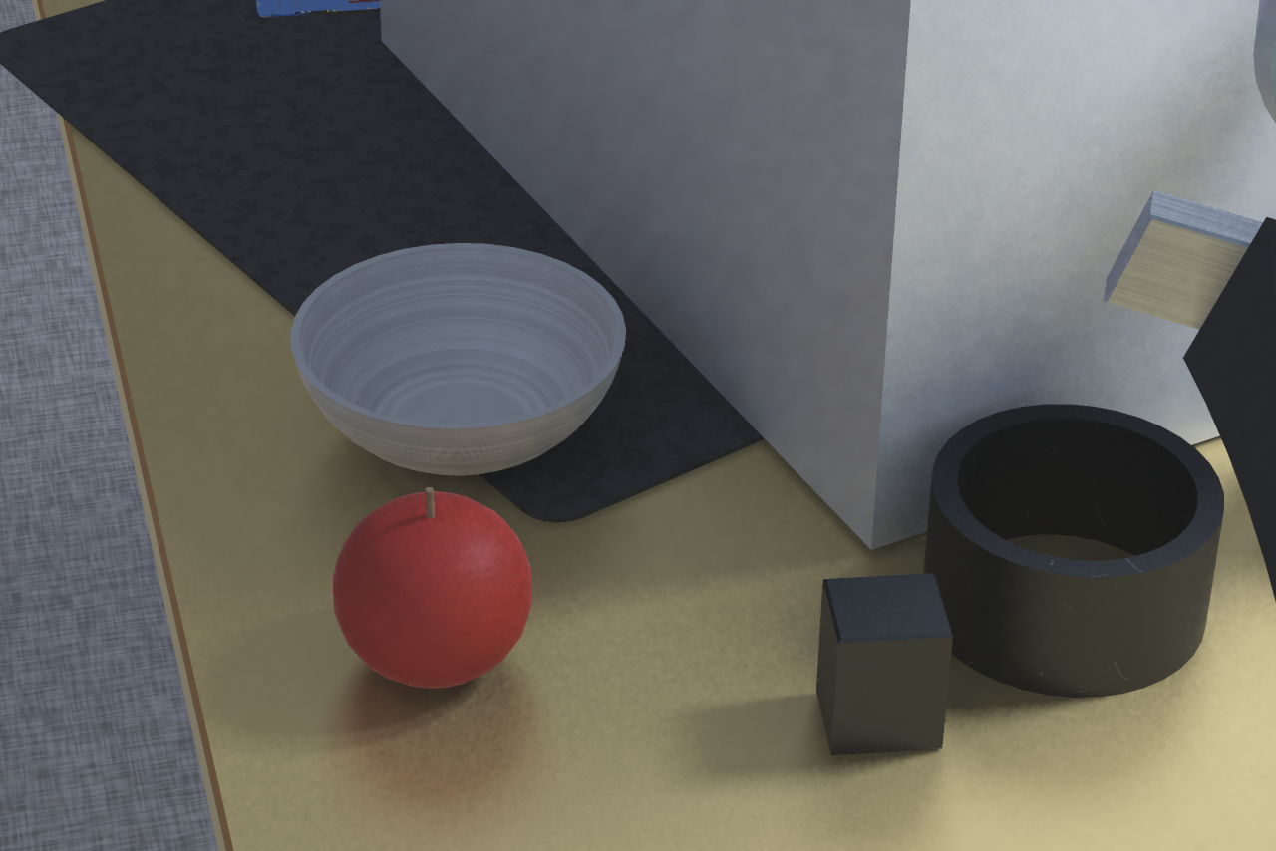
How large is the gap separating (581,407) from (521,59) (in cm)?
20.4

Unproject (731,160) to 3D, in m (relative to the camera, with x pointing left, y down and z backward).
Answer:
(-0.032, -0.090, -1.020)

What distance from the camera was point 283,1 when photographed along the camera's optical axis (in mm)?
1317

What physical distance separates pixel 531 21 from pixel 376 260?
0.129 meters

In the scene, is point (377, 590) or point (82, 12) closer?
point (377, 590)

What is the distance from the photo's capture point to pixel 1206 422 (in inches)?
41.41

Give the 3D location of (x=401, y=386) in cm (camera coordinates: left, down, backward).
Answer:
(8.4, -1.4, -107.0)

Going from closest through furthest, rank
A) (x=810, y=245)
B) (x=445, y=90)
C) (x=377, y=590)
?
(x=377, y=590), (x=810, y=245), (x=445, y=90)

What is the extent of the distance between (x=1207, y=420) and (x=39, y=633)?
4.333 feet

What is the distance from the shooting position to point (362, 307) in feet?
3.506

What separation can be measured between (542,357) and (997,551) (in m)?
0.214

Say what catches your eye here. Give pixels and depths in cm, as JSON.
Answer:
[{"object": "block", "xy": [883, 664], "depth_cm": 90.2}, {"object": "bowl", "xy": [459, 355], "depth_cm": 108.0}]

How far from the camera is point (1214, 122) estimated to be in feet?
3.196

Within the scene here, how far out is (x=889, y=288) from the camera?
0.944m

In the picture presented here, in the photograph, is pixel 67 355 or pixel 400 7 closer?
pixel 400 7

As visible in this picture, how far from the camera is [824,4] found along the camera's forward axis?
93.2 centimetres

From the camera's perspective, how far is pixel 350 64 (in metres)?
1.273

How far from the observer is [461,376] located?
107.6 cm
